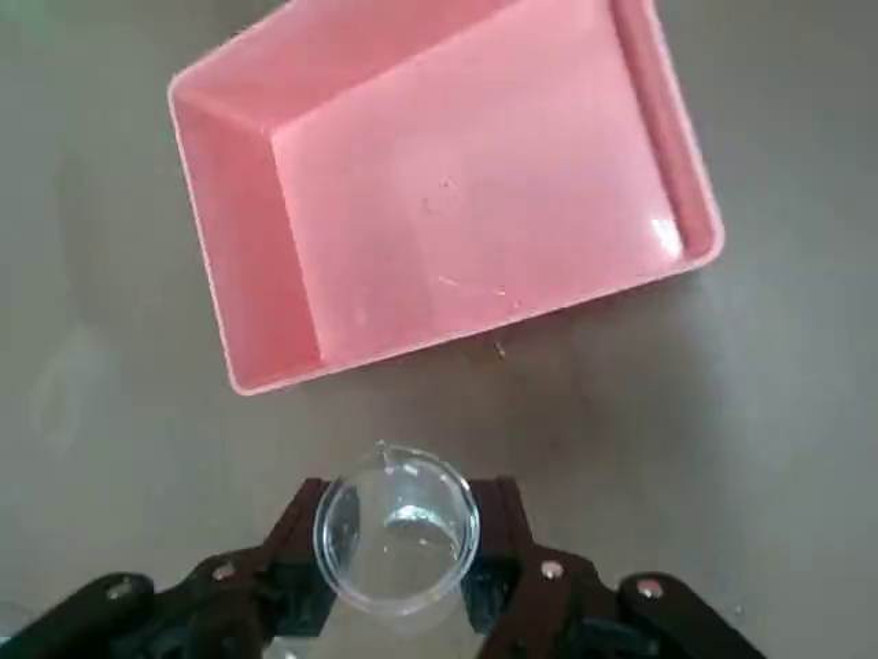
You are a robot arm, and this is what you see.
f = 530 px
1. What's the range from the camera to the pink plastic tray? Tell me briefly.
Roughly 438 millimetres.
